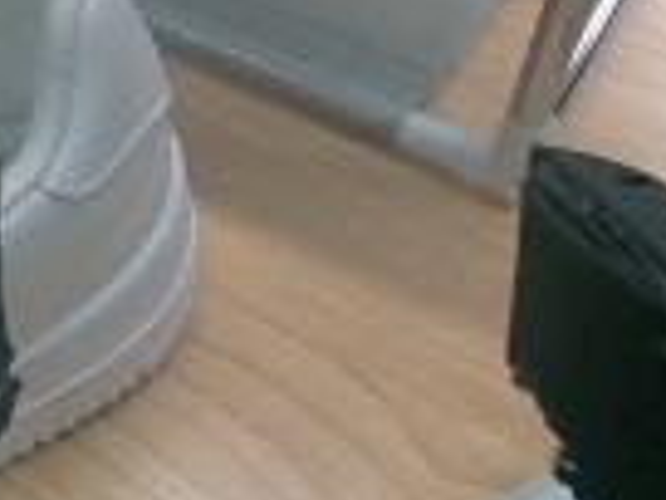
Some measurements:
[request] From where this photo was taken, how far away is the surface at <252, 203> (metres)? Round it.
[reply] 0.27 m
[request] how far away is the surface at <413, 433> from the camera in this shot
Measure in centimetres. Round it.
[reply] 24 cm
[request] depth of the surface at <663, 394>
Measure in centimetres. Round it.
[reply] 8 cm
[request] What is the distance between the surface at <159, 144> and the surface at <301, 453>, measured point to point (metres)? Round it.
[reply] 0.07 m
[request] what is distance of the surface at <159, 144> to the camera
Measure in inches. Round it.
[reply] 8 in
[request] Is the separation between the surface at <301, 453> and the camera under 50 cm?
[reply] yes
